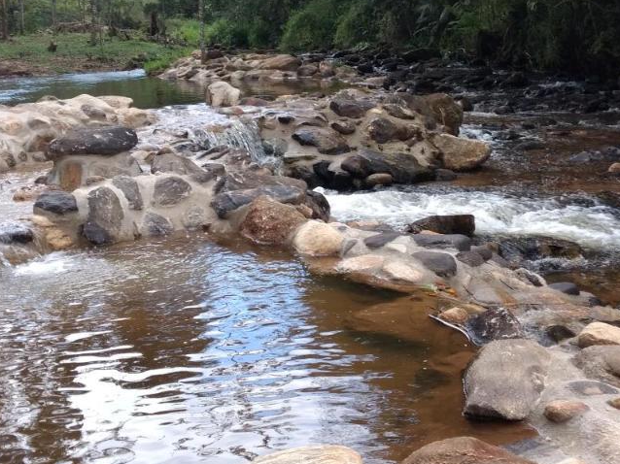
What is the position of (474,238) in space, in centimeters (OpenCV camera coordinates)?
(144, 5, 678)

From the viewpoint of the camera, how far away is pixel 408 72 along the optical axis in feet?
63.0

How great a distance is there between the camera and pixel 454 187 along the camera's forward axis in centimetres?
886

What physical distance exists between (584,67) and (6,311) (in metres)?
15.0

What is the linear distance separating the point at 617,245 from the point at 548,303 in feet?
7.19

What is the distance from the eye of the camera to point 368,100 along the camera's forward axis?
34.9ft

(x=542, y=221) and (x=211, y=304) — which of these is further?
(x=542, y=221)

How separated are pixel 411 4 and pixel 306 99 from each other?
33.3 ft

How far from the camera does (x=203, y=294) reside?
503cm

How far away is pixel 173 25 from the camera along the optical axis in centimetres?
3830

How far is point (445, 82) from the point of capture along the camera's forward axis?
17249 mm

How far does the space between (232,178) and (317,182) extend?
225 centimetres

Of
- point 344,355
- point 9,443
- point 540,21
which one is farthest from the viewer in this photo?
point 540,21

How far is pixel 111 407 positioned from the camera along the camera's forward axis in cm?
355

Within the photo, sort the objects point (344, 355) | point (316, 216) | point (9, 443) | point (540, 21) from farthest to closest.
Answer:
1. point (540, 21)
2. point (316, 216)
3. point (344, 355)
4. point (9, 443)

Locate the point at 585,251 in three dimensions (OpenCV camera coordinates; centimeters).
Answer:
(232, 17, 649)

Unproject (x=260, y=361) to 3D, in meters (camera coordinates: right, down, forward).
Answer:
(-0.24, 0.65, 4.00)

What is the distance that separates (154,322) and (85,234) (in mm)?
1923

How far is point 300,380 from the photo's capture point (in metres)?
3.76

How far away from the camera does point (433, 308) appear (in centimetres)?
466

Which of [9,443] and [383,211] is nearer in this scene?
[9,443]

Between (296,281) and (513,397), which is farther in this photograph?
(296,281)

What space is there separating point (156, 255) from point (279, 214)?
105 cm
